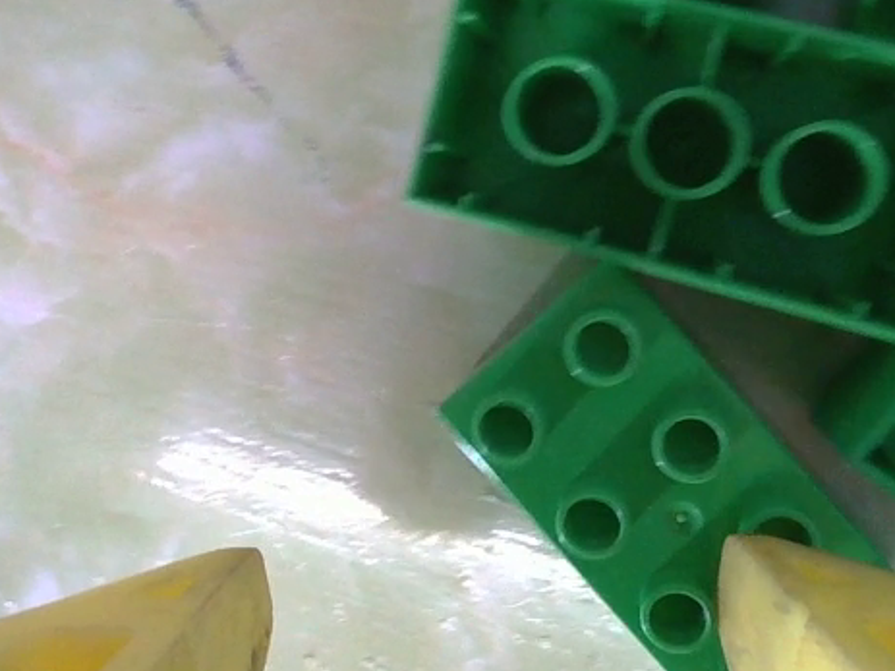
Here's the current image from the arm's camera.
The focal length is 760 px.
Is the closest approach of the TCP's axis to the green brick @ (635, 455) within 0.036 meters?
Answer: yes
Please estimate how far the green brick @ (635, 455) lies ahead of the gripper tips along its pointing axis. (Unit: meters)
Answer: 0.010 meters
